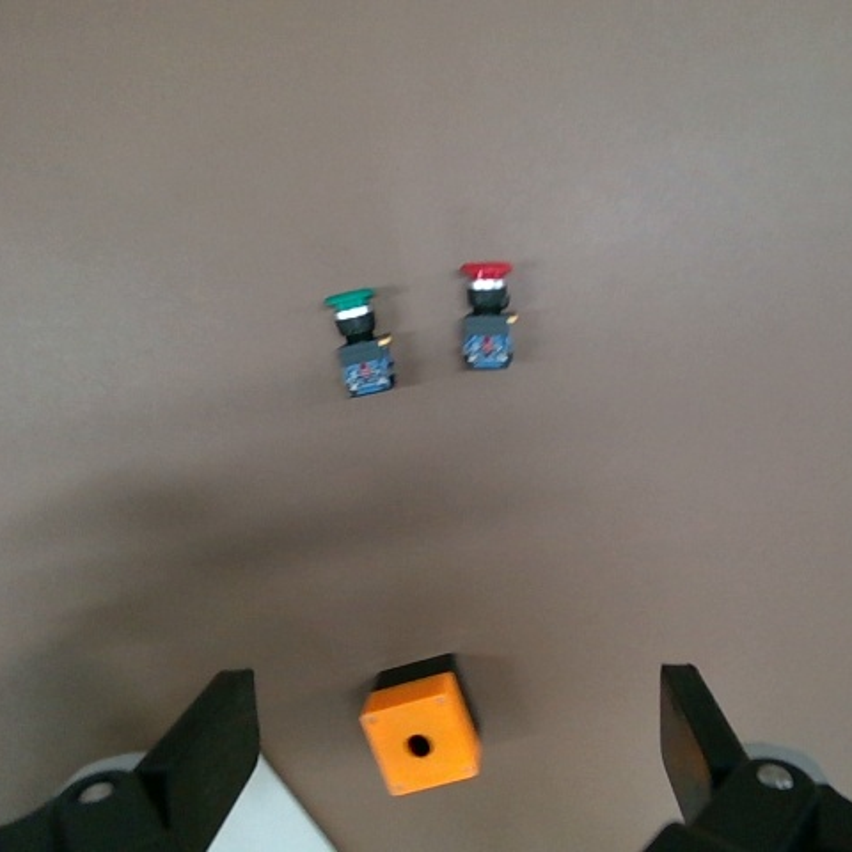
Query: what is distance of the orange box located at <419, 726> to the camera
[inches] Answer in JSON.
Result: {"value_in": 21.5}
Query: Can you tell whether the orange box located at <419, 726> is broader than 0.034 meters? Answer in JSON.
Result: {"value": true}
